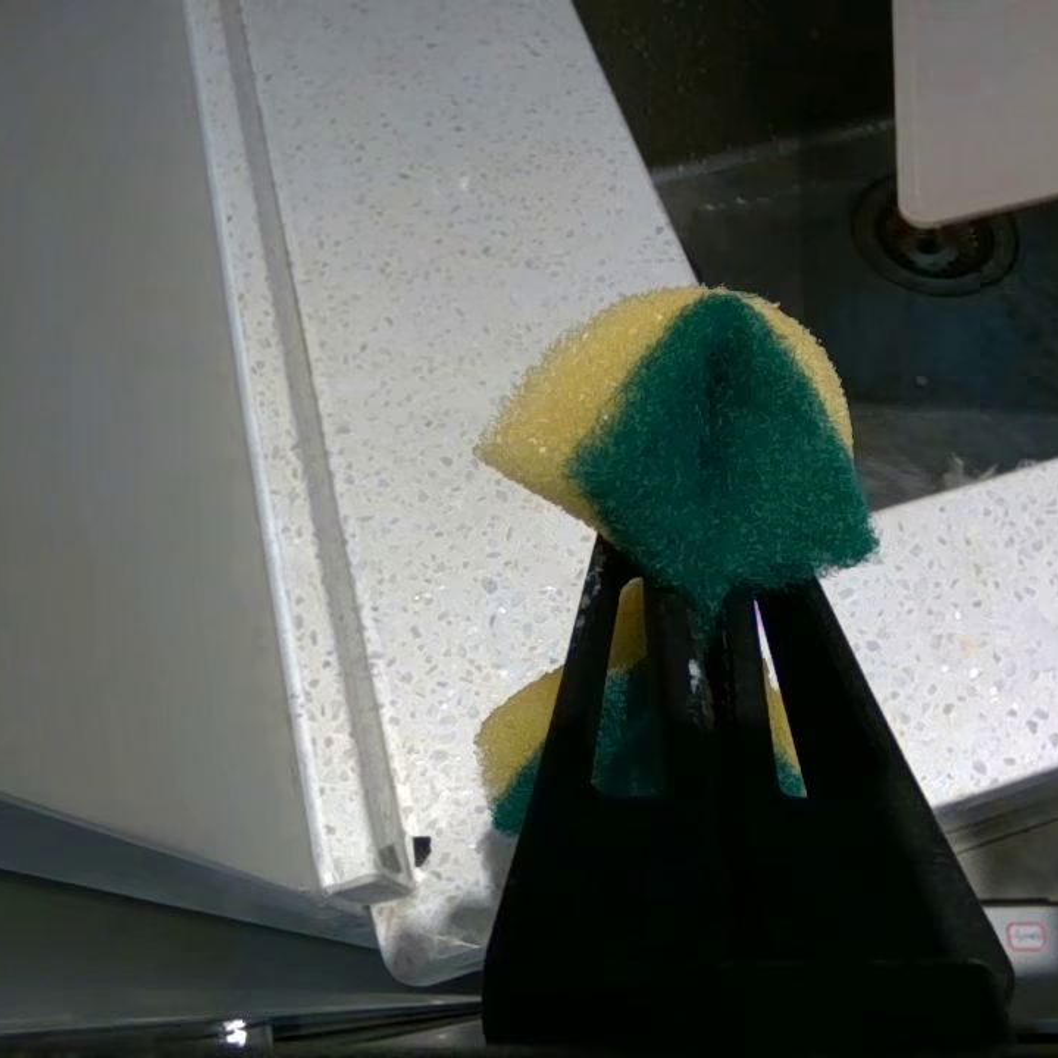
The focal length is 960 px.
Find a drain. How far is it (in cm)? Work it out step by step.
Pixel: (952, 259)
Edge pixels: (853, 218), (1010, 268)
Span in the image = √((1010 − 853)² + (268 − 218)²) = 165 px
Physical span ≈ 11.6 cm
Distance from the camera = focal length × physical span / span in the image = 960 × 11.6 / 165 = 67.5 cm
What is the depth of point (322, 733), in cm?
29.3
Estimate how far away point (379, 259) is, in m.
0.394
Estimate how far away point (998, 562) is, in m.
0.319
